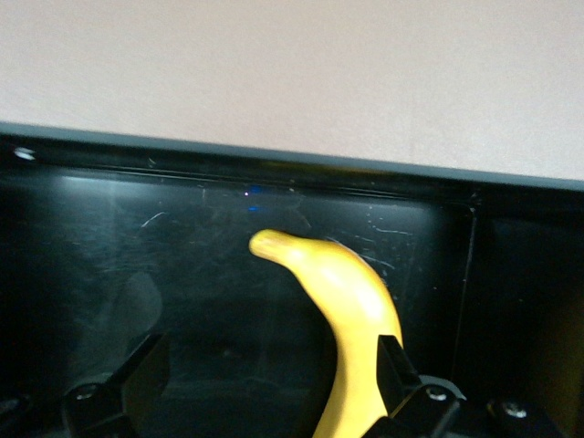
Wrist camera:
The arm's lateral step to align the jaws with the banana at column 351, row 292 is 4.2 centimeters right.
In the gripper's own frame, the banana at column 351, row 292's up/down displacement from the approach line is 2.1 centimeters up.
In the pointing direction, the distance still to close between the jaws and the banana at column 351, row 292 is 3.3 centimeters.
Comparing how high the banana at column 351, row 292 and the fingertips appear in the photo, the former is higher.
